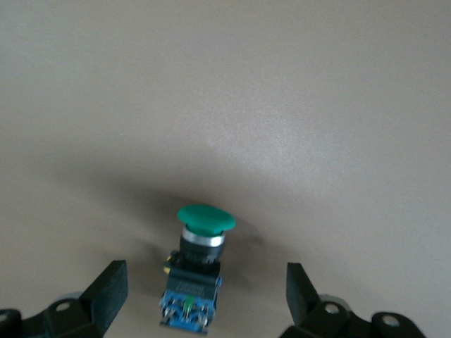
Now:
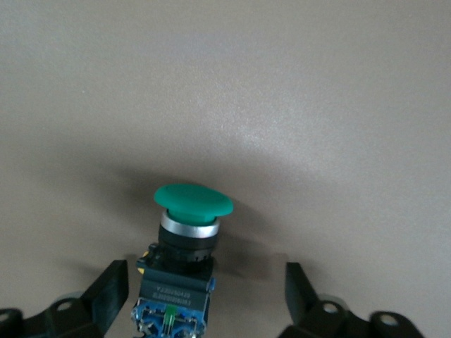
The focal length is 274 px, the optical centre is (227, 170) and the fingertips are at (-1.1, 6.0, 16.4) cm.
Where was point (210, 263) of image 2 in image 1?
[218, 265]
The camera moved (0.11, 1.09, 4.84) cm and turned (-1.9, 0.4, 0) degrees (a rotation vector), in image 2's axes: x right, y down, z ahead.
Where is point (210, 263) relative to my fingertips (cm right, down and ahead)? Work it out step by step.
Same point in image 1: (218, 265)
Lens distortion: small
Without the rotation = (218, 265) rotated by (1.9, -0.4, 0) degrees = (216, 255)
Disparity in y = 255 - 263 = -8 px, too small to triangulate
Estimated depth ~ 14.2 cm
Right of the camera = (x - centre x) * depth / focal length = (210 - 227) * 14.2 / 274 = -0.9 cm
Down from the camera = (y - centre y) * depth / focal length = (263 - 170) * 14.2 / 274 = 4.8 cm
From the fingertips = (right, down, depth) - fingertips = (-0.9, 4.8, 14.2) - (-1.1, 6.0, 16.4) = (0.2, -1.2, -2.2) cm
Between the fingers? maybe
